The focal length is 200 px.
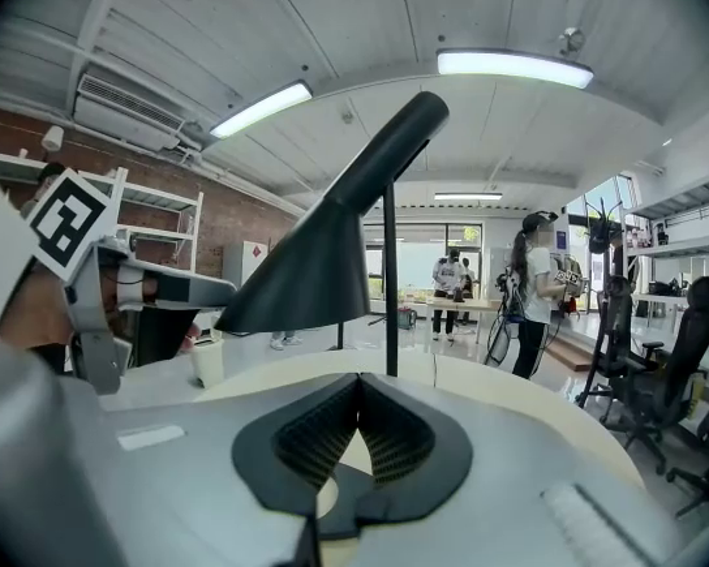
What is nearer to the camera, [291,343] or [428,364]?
[428,364]

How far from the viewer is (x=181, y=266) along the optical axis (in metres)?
2.02

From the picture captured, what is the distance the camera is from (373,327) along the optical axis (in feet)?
11.73

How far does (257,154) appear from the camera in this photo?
230.5cm

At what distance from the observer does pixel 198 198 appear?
68.29 inches

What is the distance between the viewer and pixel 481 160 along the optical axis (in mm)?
2090

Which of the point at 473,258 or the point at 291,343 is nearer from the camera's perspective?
the point at 291,343

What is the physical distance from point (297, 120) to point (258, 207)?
6.295ft

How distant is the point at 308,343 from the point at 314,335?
13.22 inches

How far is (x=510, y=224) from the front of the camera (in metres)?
3.45

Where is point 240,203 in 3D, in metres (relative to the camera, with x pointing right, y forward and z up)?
(-1.889, 2.864, 1.302)

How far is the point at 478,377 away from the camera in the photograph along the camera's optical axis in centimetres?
52.2

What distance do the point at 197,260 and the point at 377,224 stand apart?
12.792 feet

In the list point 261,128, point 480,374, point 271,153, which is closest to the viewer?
point 480,374

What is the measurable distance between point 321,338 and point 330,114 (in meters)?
2.85

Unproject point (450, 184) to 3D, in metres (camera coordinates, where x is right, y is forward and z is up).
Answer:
(1.610, 2.892, 1.670)

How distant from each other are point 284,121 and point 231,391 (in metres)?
2.45

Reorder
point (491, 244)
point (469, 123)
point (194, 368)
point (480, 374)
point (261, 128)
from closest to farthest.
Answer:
point (480, 374) < point (194, 368) < point (469, 123) < point (261, 128) < point (491, 244)

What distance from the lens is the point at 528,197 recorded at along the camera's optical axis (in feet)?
8.88

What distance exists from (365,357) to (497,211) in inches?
175.97

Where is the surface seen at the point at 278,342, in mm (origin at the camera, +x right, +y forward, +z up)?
(-994, 2432, -766)

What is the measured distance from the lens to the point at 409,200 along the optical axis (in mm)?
3820

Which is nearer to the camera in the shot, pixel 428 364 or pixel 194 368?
pixel 428 364
